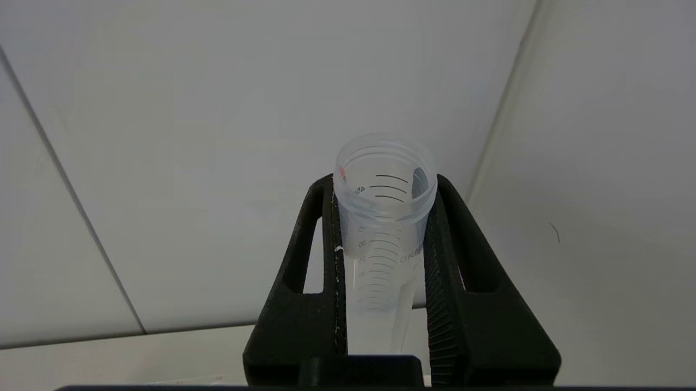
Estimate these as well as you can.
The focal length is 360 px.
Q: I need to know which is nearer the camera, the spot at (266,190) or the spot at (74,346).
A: spot at (266,190)
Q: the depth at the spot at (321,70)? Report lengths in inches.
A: 11.4
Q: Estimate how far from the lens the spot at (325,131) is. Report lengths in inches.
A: 12.8
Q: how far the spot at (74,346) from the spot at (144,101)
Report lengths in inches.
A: 13.5
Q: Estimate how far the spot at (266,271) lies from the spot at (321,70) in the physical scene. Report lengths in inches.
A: 9.9
